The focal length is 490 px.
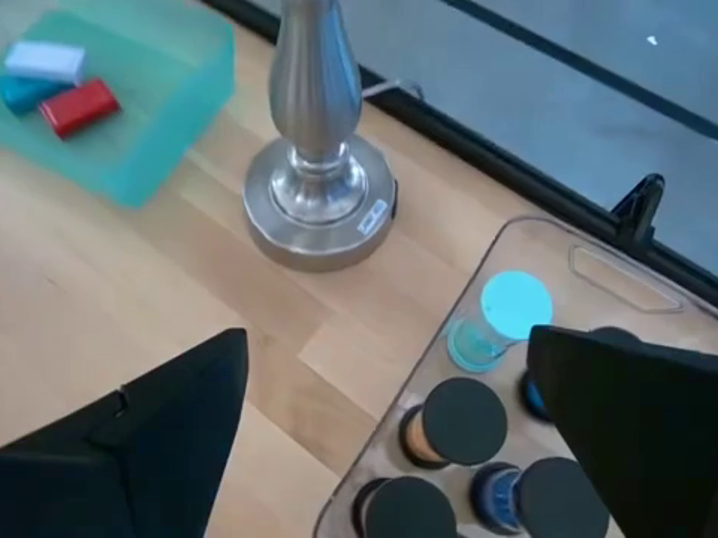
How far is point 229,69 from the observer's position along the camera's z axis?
44.9 centimetres

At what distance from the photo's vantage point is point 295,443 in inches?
13.87

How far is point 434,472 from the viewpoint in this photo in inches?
13.71

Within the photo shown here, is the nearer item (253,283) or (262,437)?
(262,437)

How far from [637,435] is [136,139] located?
1.561 ft

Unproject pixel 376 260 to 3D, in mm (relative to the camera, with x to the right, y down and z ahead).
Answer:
(14, -7, 415)

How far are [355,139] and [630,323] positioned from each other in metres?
0.277

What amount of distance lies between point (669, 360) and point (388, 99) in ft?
1.427

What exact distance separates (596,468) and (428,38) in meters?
1.832

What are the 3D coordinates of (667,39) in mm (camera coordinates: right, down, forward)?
(1126, -837, 1778)

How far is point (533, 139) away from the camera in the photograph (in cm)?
154.5

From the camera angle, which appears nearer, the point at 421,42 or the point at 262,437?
the point at 262,437

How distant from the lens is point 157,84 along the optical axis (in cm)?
47.9

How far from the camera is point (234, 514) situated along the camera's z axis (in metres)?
0.331

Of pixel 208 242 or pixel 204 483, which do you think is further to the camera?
pixel 208 242

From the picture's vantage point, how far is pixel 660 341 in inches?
15.75

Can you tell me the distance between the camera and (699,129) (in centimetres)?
161.7

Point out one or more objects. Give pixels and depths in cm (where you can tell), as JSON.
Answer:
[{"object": "clear tray", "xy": [590, 269]}, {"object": "red block", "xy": [78, 109], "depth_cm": 44.0}, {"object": "white block", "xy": [42, 60], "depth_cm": 44.2}]
